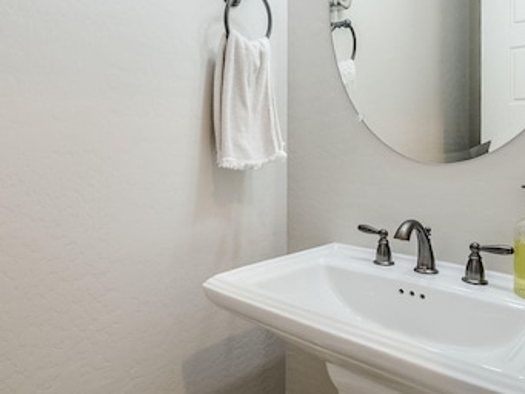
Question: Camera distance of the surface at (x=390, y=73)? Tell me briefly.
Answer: Roughly 1.144 meters from the viewpoint.

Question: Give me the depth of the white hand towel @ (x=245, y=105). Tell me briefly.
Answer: Somewhere near 1.121 meters.

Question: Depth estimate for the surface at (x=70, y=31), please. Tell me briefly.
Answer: Approximately 0.915 meters.

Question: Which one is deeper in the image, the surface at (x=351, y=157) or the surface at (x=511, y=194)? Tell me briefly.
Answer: It's the surface at (x=351, y=157).

